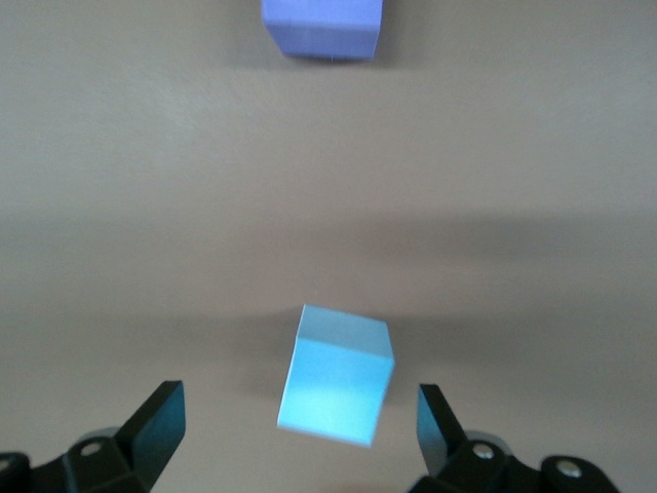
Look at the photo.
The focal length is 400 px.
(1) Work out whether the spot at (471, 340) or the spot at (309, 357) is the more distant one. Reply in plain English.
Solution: The spot at (471, 340) is more distant.
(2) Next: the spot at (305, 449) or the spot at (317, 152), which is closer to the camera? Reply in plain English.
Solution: Going with the spot at (317, 152).
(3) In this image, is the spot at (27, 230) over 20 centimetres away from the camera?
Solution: Yep.
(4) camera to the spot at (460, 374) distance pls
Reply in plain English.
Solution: About 29.8 centimetres from the camera.
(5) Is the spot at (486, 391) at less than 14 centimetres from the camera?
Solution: Nope.
